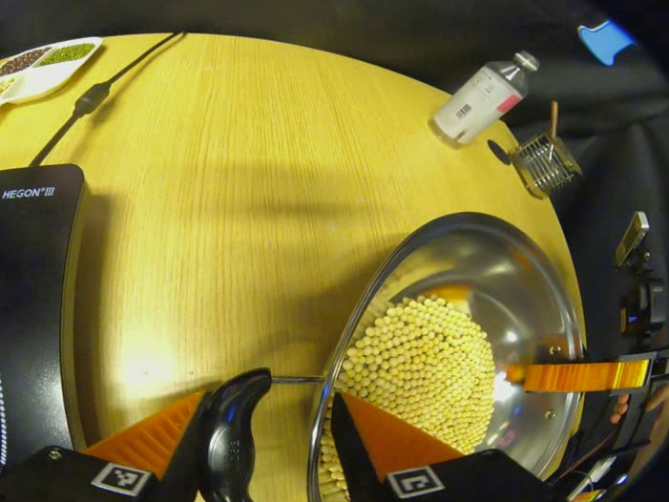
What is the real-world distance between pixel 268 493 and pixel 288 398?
78 mm

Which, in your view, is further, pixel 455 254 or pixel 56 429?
pixel 455 254

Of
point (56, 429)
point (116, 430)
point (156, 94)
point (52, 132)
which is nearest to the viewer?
point (56, 429)

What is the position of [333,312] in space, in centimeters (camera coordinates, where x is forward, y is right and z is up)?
(19.5, 0.0, -4.5)

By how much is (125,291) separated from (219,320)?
0.059 m

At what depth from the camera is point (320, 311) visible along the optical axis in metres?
0.191

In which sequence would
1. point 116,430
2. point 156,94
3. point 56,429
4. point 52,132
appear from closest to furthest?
1. point 56,429
2. point 116,430
3. point 52,132
4. point 156,94

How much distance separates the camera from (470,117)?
11.80 inches

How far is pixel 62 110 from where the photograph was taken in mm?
153

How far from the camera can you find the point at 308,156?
0.782ft

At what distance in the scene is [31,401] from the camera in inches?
2.55

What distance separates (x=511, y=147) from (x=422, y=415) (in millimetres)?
524

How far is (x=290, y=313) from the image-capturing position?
182 mm

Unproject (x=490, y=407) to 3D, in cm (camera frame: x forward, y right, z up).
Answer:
(20.5, 14.2, -14.4)

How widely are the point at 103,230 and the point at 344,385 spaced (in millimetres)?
183

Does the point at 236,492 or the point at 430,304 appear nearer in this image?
the point at 236,492

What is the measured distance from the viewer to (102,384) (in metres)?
0.116

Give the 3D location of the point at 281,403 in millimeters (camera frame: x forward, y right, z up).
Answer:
(157, -28, -101)

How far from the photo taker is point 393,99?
339mm

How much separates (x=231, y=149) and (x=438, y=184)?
0.207 m

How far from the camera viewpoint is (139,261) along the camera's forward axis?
152mm

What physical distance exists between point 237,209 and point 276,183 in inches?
1.55

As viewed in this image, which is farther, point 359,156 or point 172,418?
point 359,156
